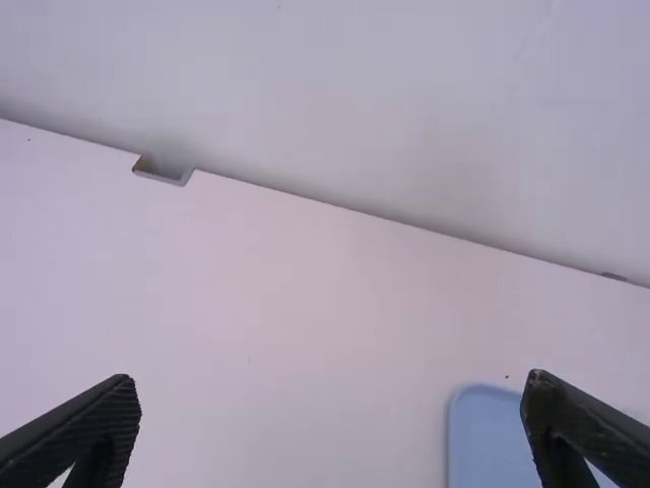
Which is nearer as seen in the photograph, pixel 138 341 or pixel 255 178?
pixel 138 341

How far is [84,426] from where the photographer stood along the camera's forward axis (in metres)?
0.075

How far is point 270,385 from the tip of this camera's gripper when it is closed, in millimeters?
267

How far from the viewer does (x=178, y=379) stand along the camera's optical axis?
333mm

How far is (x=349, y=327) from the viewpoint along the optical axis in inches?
15.27

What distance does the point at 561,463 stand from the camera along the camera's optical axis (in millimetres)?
81

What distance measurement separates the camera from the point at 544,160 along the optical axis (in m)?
0.396

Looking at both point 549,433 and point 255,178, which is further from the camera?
point 255,178

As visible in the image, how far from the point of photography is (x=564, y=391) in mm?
79

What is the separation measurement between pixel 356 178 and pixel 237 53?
7.15 inches

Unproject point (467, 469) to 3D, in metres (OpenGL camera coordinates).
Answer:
(0.117, -0.183, -0.328)

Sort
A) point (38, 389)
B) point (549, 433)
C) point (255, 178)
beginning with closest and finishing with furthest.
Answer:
point (549, 433)
point (38, 389)
point (255, 178)

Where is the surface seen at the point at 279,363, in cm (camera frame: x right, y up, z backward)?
(-4.2, -10.2, -35.6)

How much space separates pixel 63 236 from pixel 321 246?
0.852 ft

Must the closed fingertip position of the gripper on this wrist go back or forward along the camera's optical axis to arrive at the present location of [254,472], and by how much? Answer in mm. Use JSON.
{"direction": "forward", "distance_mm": 209}

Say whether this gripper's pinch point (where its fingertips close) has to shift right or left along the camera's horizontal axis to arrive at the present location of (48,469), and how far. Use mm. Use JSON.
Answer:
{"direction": "left", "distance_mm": 48}

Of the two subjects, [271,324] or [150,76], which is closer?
[271,324]

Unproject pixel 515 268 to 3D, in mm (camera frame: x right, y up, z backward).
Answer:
(223, -24, -469)

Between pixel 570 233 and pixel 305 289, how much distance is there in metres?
0.319

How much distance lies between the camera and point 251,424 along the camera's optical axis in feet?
1.061

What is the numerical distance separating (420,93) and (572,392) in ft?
1.114

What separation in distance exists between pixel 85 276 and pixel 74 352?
0.075 meters

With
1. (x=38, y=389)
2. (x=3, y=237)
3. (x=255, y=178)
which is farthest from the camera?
(x=255, y=178)

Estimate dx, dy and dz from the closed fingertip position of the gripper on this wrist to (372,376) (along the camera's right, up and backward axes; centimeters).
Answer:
(4.1, -8.2, -26.9)

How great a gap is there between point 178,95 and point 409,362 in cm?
36.2

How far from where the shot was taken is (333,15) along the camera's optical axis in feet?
1.079

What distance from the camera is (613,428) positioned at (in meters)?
0.065
